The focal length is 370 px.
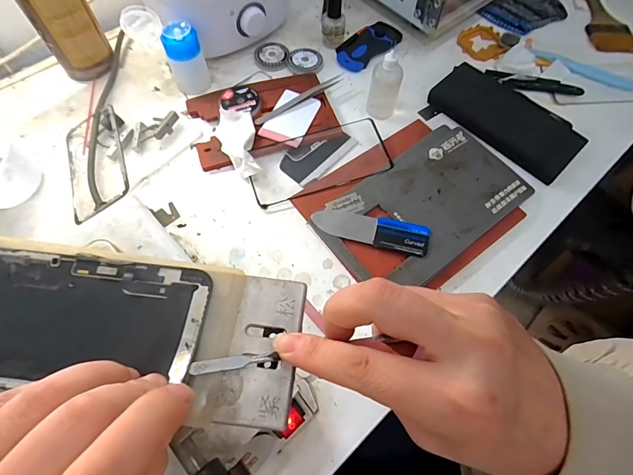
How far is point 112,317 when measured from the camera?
19.8cm

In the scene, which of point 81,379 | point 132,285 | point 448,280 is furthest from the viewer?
point 448,280

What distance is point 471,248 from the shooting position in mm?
381

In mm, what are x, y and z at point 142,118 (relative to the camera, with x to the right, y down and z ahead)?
(-208, -142, 445)

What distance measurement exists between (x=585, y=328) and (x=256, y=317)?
1.209 metres

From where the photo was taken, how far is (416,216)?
1.272 ft

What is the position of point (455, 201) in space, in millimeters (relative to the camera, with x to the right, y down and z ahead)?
(151, -39, 397)

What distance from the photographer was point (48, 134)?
17.12 inches

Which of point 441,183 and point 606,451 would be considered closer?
point 606,451

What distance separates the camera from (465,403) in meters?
0.141

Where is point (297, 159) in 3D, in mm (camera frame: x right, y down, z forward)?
(-22, -91, 428)

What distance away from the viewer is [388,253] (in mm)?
372

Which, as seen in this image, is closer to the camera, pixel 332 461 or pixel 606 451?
pixel 606 451

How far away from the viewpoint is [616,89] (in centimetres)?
47.1

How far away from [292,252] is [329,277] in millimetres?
47

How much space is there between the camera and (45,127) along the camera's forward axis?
0.440 metres

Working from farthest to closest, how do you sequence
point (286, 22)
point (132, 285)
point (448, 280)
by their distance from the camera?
1. point (286, 22)
2. point (448, 280)
3. point (132, 285)

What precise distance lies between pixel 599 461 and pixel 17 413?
26.1 cm

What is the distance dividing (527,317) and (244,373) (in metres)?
1.161

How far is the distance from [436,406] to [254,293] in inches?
4.22

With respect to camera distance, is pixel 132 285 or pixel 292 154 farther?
pixel 292 154

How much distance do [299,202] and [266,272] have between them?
0.085 metres

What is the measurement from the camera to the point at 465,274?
37.1cm
